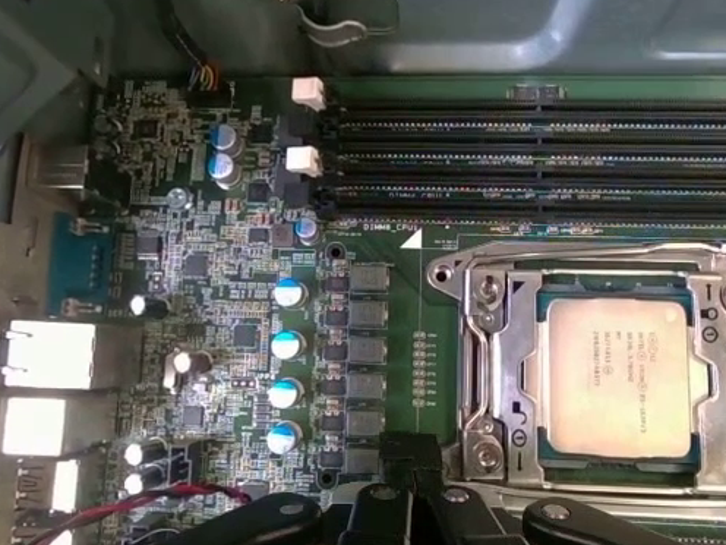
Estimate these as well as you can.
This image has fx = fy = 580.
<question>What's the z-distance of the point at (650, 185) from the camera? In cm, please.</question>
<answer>16.9 centimeters.</answer>
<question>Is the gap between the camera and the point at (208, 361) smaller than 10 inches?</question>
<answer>Yes.</answer>
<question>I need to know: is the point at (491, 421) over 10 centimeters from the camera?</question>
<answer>Yes.</answer>
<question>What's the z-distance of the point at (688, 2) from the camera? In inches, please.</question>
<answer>5.6 inches.</answer>
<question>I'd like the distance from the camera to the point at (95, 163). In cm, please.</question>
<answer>16.4 centimeters.</answer>
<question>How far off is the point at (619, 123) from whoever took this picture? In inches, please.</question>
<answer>6.8 inches.</answer>
